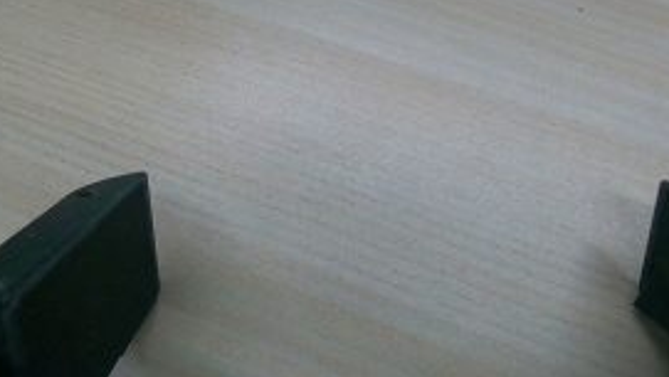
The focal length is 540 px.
[request] Need depth of the point at (448,92) from the camera. Roughly is fine.
[reply] 12 cm
[request] Depth of the point at (314,97) from the viewer? Roughly is fine.
[reply] 12 cm
[request] Camera distance of the point at (630,186)? Roughly is fine.
[reply] 11 cm
[request] Quick one: depth of the point at (603,121)? Roughly is fine.
[reply] 11 cm
[request] i need the depth for the point at (376,109)
Roughly is fine.
[reply] 11 cm
[request] Calculate the distance from the point at (494,18) to the point at (603,121). Roughly is fine.
[reply] 3 cm
[request] I want to know how far the point at (566,104) is from the camera. Roughly is fine.
[reply] 11 cm
